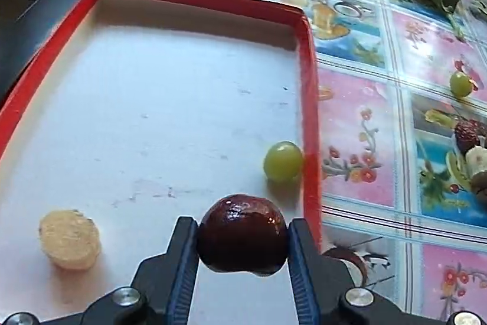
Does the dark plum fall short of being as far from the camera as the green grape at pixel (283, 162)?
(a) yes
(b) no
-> (a)
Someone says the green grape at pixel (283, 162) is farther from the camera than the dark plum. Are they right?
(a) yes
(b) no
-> (a)
